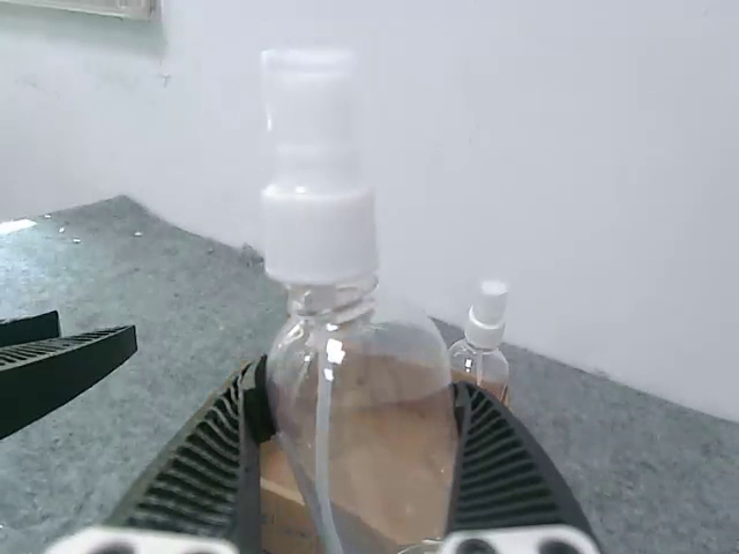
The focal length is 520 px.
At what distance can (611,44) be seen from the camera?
39.3 centimetres

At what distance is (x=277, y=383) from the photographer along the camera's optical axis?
115 mm

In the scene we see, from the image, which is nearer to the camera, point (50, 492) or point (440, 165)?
point (50, 492)

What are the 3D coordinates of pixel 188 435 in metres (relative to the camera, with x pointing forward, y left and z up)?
(0.098, 0.036, -0.029)

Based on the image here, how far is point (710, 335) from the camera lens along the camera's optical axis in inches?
17.06

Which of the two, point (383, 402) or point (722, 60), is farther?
point (722, 60)

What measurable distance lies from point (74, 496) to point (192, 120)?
0.44m

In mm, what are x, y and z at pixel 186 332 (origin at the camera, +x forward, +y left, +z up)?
(475, 176, -50)

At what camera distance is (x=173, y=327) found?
48.0 centimetres

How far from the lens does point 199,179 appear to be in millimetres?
643

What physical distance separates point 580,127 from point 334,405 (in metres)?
0.39

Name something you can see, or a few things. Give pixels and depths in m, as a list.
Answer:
- held bottle [352, 417]: 0.114 m

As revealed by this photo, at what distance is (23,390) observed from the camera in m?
0.16

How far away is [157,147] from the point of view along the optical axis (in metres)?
0.66

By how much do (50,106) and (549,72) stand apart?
68.0 cm

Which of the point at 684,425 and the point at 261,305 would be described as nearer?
the point at 684,425

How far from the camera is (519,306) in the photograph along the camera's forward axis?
505 mm

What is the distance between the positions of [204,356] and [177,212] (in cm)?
30.5
